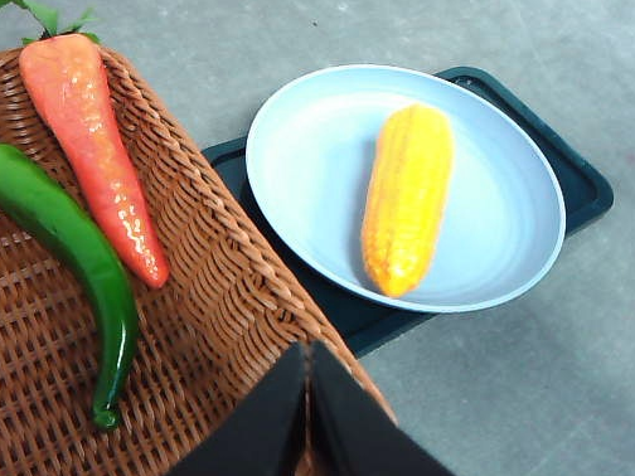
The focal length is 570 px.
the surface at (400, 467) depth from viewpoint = 8 centimetres
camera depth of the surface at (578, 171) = 43 centimetres
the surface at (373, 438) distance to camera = 8 centimetres
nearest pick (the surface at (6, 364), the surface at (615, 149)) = the surface at (6, 364)
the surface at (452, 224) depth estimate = 37 centimetres
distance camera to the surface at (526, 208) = 38 centimetres
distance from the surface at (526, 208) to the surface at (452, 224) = 5 centimetres
